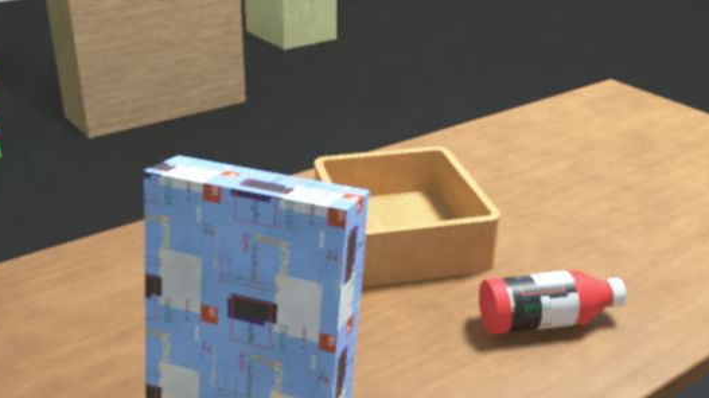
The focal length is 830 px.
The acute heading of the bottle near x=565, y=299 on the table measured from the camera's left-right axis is 12°.
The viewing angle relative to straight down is 62°.
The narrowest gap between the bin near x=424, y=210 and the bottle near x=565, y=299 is 7.5 centimetres.
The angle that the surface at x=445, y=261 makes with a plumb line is 0°.
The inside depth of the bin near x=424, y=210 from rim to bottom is 6.0 centimetres.
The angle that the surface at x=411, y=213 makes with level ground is 0°.
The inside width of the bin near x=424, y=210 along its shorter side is 16.2 centimetres.
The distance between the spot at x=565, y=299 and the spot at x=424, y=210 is 27.7 centimetres.
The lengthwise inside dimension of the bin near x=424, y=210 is 18.2 centimetres.
